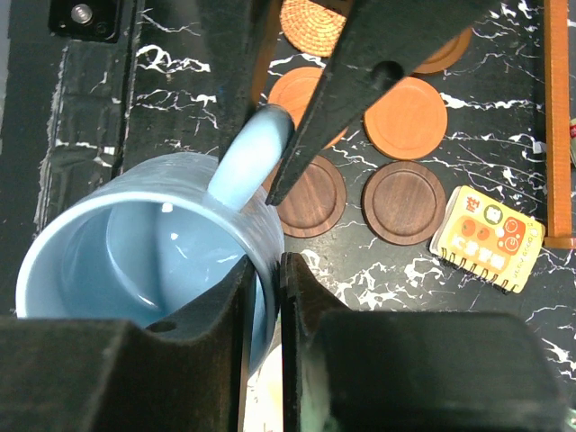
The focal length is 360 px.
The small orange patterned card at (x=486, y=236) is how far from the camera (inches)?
Around 15in
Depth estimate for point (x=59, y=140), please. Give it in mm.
Around 366mm
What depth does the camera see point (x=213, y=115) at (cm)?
Around 37cm
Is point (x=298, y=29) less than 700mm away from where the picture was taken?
Yep
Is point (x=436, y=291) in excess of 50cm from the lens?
Nope
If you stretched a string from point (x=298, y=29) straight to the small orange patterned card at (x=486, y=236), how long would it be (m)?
Around 0.30m
